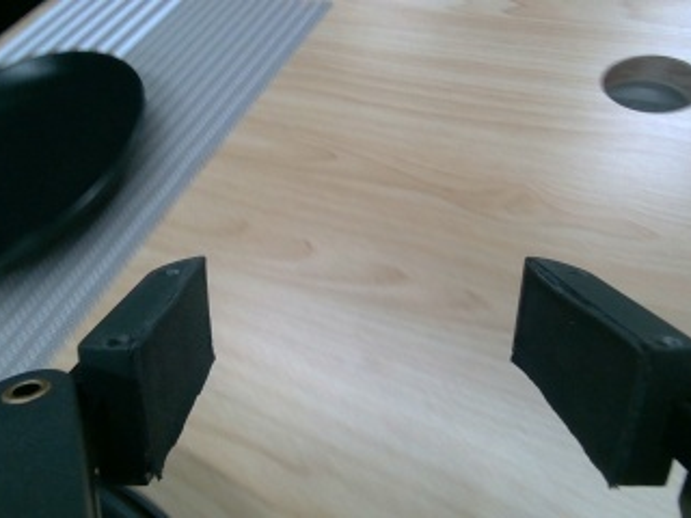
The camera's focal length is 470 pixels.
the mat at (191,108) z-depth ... 32.4cm.
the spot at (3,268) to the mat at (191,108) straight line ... 15.6cm.
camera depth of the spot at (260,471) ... 18.4cm.
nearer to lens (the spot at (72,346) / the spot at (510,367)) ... The spot at (510,367).
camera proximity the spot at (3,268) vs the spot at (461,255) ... The spot at (461,255).
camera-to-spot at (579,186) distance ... 23.3cm.
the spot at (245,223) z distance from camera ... 25.7cm.
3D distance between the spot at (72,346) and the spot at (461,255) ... 19.8cm.
